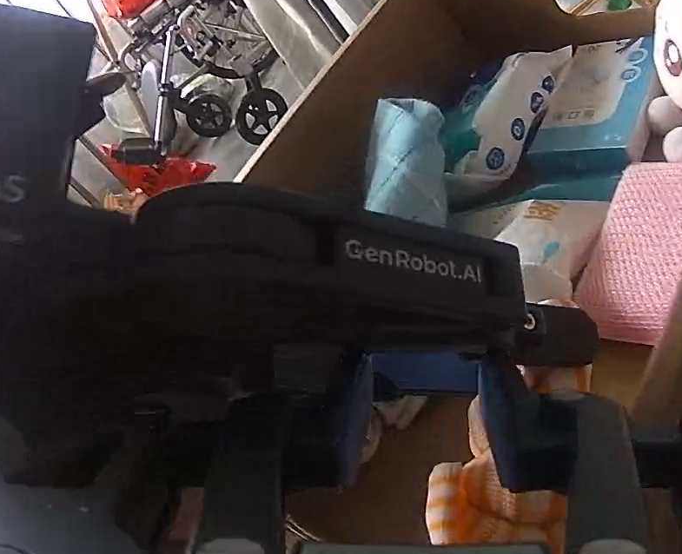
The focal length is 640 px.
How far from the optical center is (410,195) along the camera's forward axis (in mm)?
361

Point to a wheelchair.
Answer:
(188,66)

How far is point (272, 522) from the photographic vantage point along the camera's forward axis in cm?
6.5

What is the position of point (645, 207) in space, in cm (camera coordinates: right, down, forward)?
(14.3, -3.1, 28.3)

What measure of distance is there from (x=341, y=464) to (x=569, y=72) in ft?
1.269

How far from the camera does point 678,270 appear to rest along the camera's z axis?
0.256 metres

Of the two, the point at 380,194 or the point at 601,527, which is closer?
the point at 601,527

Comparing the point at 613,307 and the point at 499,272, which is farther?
the point at 613,307

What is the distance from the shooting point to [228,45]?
210.5 cm

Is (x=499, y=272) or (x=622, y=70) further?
(x=622, y=70)

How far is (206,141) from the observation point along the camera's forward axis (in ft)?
7.832

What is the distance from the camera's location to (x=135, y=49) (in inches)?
85.97

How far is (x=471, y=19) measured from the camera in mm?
470

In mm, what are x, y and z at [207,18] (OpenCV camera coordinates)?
(-456, -832, 1993)

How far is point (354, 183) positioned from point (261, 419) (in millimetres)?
364

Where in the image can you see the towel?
(490, 500)

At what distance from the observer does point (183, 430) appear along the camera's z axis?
3.38 inches

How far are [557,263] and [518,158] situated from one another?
0.115m

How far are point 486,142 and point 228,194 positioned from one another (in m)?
0.306
